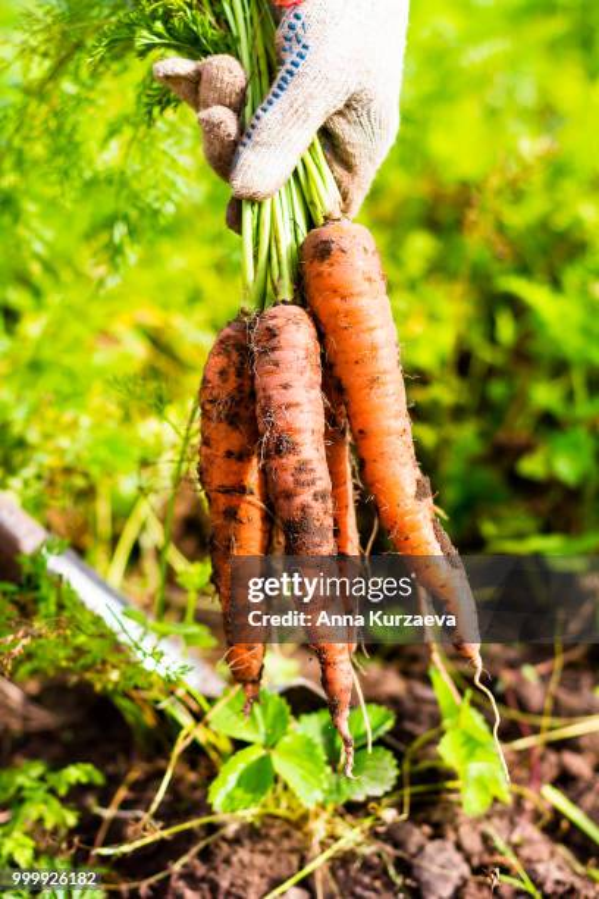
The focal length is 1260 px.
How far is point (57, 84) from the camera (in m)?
0.66
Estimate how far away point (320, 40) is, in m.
0.52
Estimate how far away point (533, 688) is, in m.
0.75
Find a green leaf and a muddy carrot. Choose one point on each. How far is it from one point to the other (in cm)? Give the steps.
Green leaf: pixel (470, 752), depth ≈ 61.5 cm
Muddy carrot: pixel (298, 469), depth ≈ 54.5 cm
Difference in the image plane ≈ 16.3 cm
Depth difference = 61.5 − 54.5 = 7.0 cm
Distance = √(difference in the image plane² + depth difference²) = √(16.3² + 7.0²) = 17.7 cm
